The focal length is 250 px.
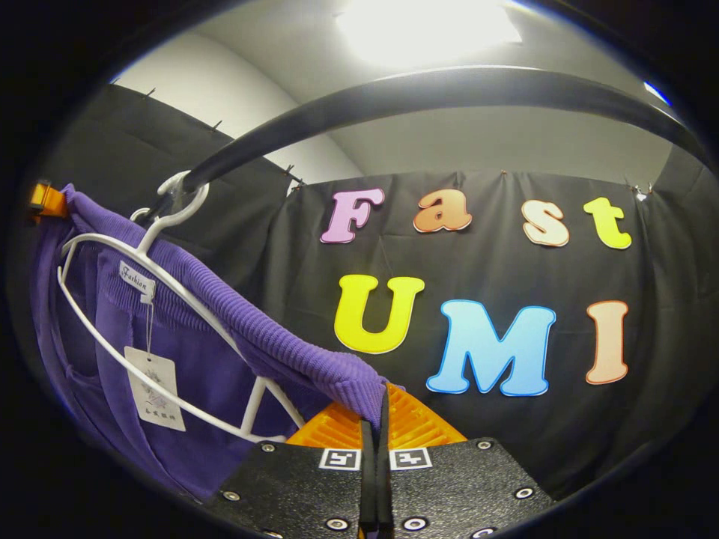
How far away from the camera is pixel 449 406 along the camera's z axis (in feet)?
1.716

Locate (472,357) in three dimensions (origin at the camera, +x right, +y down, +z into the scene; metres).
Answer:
(0.322, 0.286, 0.588)

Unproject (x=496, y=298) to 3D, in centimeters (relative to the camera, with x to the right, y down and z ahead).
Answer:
(43.4, 10.2, 66.6)

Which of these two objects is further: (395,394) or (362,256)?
(362,256)

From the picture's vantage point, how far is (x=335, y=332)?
0.873 m

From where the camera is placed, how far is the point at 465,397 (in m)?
0.521

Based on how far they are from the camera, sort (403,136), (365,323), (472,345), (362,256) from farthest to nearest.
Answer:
(403,136)
(362,256)
(365,323)
(472,345)

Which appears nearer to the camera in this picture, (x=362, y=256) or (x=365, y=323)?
(x=365, y=323)

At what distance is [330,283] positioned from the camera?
1.022 meters

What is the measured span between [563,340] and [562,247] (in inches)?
15.50

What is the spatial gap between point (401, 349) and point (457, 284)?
311 mm

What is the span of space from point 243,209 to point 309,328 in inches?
35.75

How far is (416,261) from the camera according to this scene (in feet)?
2.940

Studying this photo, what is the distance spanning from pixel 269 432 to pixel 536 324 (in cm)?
72.7

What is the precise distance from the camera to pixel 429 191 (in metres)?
1.076

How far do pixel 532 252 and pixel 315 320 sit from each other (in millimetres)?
884

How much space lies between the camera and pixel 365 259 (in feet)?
3.338

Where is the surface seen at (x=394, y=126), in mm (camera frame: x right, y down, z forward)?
(352, -1786, 2189)

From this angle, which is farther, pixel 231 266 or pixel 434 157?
pixel 434 157

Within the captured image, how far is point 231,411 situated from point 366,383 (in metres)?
0.162

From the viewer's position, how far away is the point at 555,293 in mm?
577

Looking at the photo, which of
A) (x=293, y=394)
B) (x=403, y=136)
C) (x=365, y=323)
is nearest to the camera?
(x=293, y=394)

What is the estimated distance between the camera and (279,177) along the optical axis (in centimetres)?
158.4
